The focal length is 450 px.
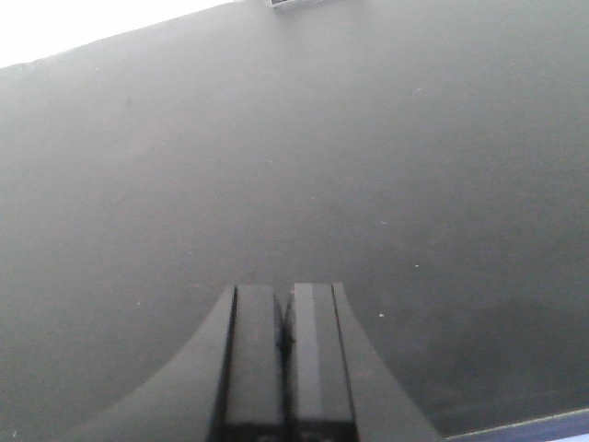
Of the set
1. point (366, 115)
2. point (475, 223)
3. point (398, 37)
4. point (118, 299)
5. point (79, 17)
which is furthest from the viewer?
point (79, 17)

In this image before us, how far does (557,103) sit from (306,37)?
321 mm

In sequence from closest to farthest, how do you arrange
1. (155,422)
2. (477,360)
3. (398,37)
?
(155,422) → (477,360) → (398,37)

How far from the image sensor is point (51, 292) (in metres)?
0.333

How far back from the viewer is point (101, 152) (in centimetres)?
48.3

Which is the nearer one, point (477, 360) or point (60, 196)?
point (477, 360)

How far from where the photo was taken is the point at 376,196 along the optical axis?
1.066ft

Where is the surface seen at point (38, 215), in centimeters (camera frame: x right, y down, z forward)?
(-22.6, 1.3, 42.1)

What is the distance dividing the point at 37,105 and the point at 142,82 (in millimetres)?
161

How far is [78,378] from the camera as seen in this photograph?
270 mm

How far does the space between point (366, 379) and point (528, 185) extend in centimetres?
26.4

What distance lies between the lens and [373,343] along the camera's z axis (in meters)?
0.242

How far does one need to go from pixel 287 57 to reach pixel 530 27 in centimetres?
25.9

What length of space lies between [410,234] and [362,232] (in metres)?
0.031

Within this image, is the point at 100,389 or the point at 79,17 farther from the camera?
the point at 79,17

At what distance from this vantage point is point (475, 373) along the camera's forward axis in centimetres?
21.7

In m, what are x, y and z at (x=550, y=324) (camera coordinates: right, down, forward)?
(0.131, 0.061, 0.225)

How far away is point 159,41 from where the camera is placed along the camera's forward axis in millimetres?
711

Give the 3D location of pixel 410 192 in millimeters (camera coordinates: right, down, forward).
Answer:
(89, -6, 320)

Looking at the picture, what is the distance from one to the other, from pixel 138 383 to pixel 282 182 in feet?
0.585

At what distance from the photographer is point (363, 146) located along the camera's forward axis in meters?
0.374

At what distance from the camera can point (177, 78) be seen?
0.584m

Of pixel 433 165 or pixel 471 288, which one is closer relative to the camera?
pixel 471 288
